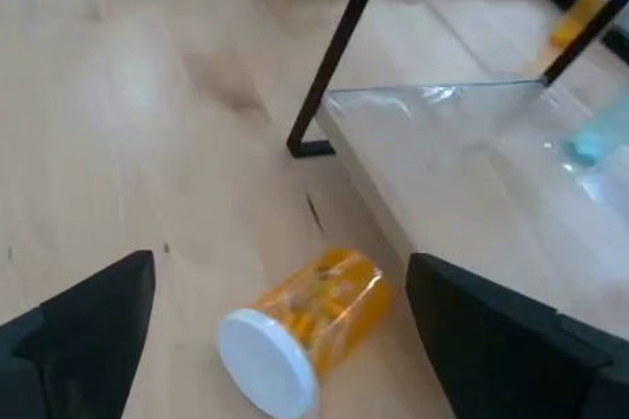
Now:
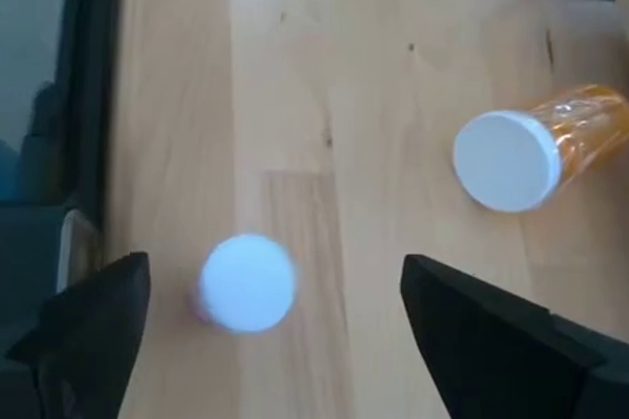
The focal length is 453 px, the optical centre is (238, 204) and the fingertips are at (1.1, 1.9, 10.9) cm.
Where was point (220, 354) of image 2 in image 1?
out of view
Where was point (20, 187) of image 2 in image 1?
out of view
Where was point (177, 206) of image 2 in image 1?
out of view
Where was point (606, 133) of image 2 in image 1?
[355, 305]
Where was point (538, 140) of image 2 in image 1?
[282, 351]
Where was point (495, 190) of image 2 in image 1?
[265, 392]
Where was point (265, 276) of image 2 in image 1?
out of view
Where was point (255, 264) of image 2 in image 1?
out of view
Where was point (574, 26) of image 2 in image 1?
[333, 184]
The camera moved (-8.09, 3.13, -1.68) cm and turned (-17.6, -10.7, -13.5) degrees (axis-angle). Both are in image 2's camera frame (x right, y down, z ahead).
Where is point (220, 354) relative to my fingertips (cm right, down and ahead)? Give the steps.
Same point in image 1: out of view, so can't triangulate
Depth ~ 17.7 cm
Right of the camera = (x - centre x) * depth / focal length = (220 - 238) * 17.7 / 453 = -0.7 cm
Down from the camera = (y - centre y) * depth / focal length = (354 - 204) * 17.7 / 453 = 5.9 cm
Offset = (right, down, depth) - fingertips = (-0.7, 5.9, 17.7) - (1.1, 1.9, 10.9) = (-1.8, 4.0, 6.8) cm
Between the fingers? no
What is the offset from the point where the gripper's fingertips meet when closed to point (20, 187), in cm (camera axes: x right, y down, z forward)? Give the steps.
Same point in image 1: out of view, so can't triangulate
Depth ~ 14.0 cm
Right of the camera = (x - centre x) * depth / focal length = (20 - 238) * 14.0 / 453 = -6.7 cm
Down from the camera = (y - centre y) * depth / focal length = (187 - 204) * 14.0 / 453 = -0.5 cm
Offset = (right, down, depth) - fingertips = (-6.7, -0.5, 14.0) - (1.1, 1.9, 10.9) = (-7.8, -2.4, 3.1) cm
Between the fingers? no
